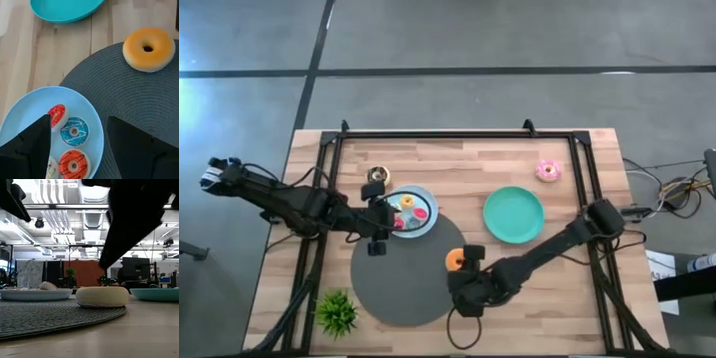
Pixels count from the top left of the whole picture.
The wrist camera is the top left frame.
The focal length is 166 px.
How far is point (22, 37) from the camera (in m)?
0.398
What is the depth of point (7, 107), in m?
0.340
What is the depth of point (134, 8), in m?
0.344
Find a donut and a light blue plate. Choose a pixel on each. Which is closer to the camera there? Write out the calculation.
Donut: pixel (149, 48), depth: about 28.4 cm
Light blue plate: pixel (26, 110), depth: about 31.5 cm
Compare the depths: 28.4 < 31.5
Closer to the camera: donut
